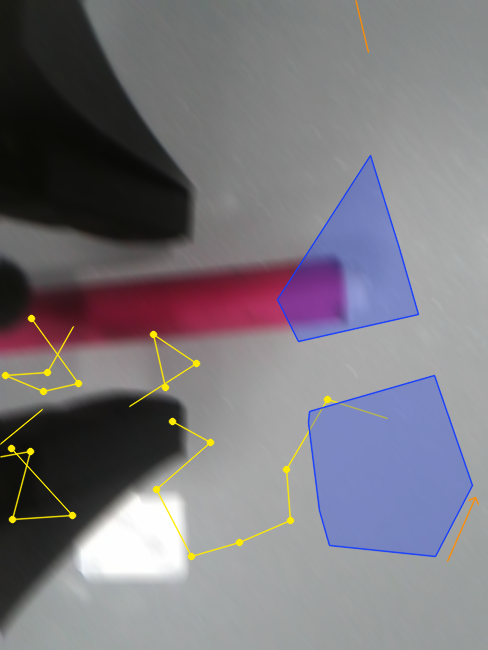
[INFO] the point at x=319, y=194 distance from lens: 13.2 cm.
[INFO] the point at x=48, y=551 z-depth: 7.2 cm.
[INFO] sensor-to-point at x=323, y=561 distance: 13.7 cm.
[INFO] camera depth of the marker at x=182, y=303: 12.0 cm.
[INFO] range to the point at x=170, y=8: 13.3 cm.
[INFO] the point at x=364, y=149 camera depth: 13.1 cm.
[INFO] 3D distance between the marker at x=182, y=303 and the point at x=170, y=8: 8.0 cm.
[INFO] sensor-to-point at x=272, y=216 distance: 13.3 cm.
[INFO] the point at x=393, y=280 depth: 13.2 cm.
